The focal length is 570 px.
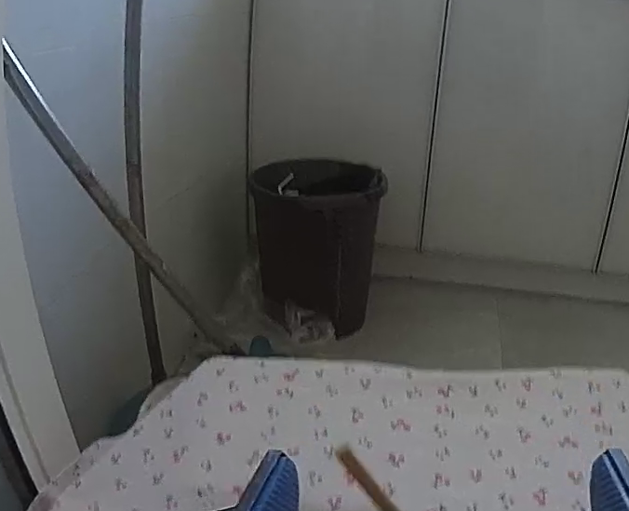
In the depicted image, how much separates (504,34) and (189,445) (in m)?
0.946

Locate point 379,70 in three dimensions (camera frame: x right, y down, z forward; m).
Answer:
(0.118, -0.376, 1.122)

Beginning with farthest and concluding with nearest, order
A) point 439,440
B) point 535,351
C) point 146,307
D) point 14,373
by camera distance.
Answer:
point 535,351 > point 146,307 > point 439,440 > point 14,373

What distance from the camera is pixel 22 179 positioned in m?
0.558

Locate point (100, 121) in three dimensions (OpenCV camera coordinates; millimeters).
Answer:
(-281, -173, 692)

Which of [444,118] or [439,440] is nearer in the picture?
[439,440]

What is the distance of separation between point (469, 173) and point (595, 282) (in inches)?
15.51

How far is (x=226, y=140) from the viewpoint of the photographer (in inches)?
44.91

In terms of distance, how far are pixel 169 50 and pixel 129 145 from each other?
0.292 metres

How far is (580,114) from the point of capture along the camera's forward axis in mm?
1055

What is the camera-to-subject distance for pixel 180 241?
0.989m

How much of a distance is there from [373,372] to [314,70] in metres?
0.776

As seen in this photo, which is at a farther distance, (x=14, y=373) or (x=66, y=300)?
(x=66, y=300)

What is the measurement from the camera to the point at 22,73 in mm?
458

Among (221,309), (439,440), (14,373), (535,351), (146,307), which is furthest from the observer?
(221,309)

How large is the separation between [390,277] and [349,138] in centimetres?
34.0

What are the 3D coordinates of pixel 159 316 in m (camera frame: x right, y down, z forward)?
(-0.254, 0.091, 0.907)

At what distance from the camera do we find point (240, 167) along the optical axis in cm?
123.0

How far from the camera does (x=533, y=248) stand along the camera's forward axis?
3.941 feet

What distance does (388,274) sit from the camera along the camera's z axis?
1313 millimetres

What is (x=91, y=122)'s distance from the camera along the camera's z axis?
26.61 inches

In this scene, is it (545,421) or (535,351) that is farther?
(535,351)

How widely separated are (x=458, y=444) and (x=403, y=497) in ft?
0.269
